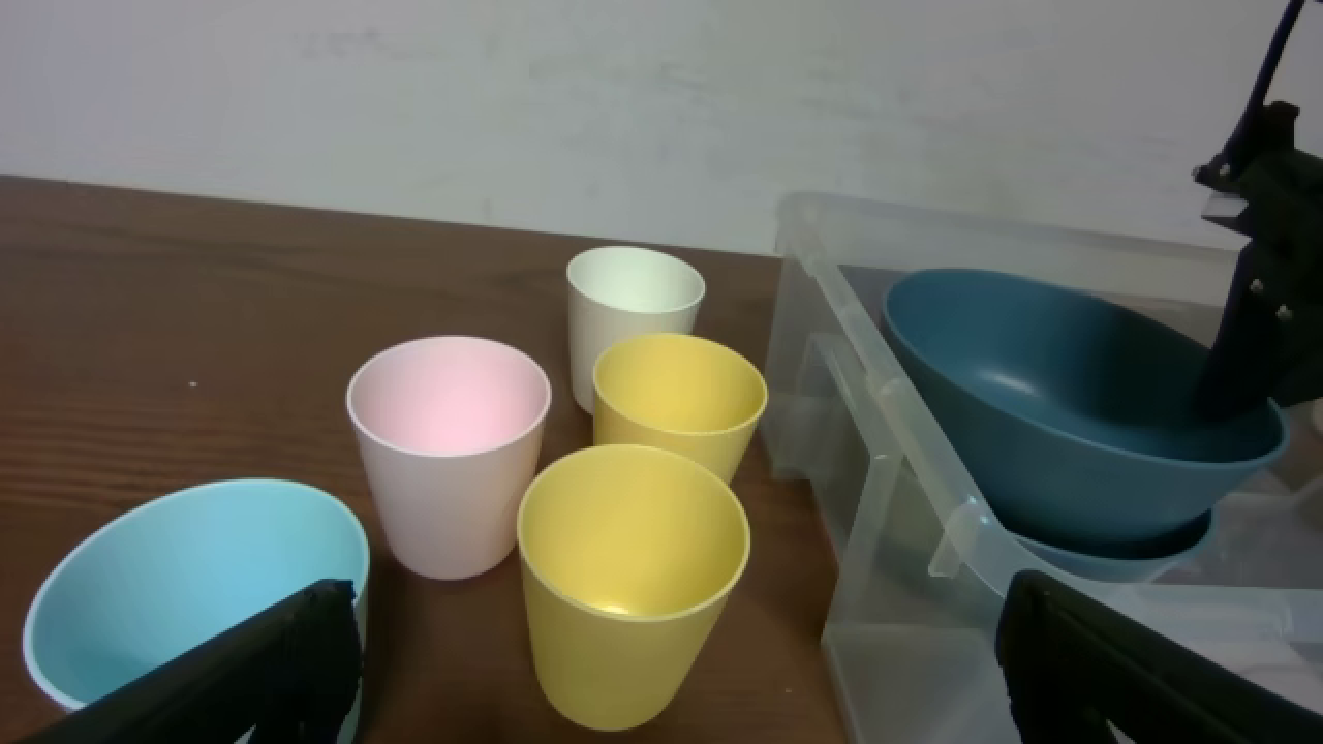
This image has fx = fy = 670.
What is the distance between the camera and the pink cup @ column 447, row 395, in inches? It's 11.6 inches away.
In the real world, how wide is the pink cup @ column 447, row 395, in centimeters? Around 6.2 centimeters across.
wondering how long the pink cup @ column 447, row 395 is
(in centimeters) Estimated 10.0 centimeters.
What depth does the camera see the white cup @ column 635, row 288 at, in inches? Roughly 15.3 inches.
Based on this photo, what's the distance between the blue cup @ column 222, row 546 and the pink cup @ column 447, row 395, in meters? I get 0.106 meters.
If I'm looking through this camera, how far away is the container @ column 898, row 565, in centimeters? Estimated at 22.3 centimeters.
